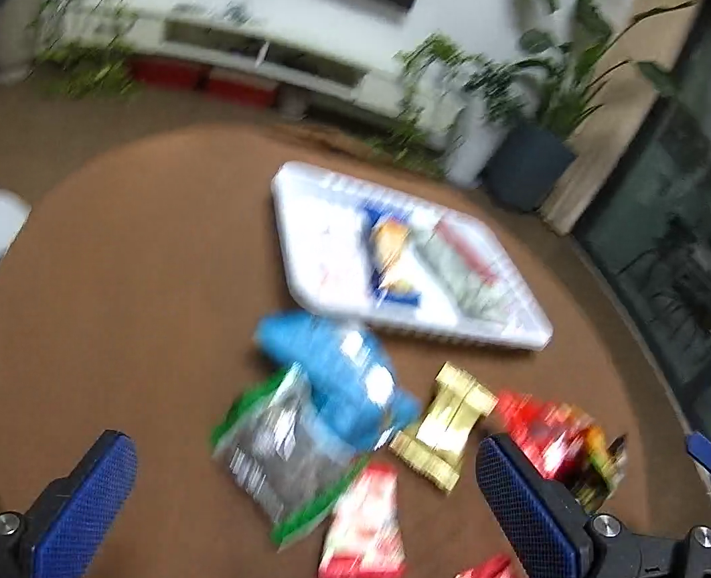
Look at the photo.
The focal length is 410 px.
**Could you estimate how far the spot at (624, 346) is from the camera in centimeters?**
211 cm

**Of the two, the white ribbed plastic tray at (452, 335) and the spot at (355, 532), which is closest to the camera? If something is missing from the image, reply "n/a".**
the spot at (355, 532)

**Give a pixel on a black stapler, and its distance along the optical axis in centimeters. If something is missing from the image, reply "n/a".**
n/a

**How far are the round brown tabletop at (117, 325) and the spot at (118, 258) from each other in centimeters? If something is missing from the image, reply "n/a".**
8 cm

